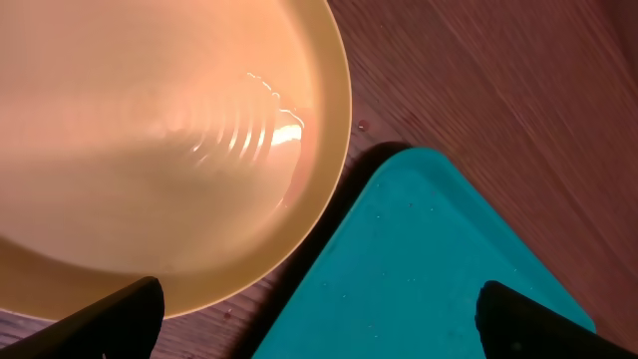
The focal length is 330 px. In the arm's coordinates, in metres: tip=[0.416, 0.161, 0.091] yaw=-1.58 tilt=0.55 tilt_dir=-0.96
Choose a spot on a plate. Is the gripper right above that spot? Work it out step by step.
Plate: pixel (151, 131)
Where the gripper would land: (240, 217)
Gap right in the picture: about -0.041 m
Gap up in the picture: about 0.047 m
Picture right, in the arm's axes = (cos(yaw), sin(yaw)) = (cos(-1.58), sin(-1.58)) = (-0.009, -1.000)
Picture up, in the arm's axes = (-sin(yaw), cos(yaw)) = (1.000, -0.009)
Move = gap right * picture right + gap up * picture up = -0.041 * (-0.009, -1.000) + 0.047 * (1.000, -0.009) = (0.047, 0.041) m
New position = tip + move = (0.416, 0.161) + (0.047, 0.041) = (0.463, 0.202) m
Distance to move = sqrt(0.047^2 + 0.041^2) = 0.062 m
Lined up (within 0.02 m)? 0.062 >= 0.02, so no
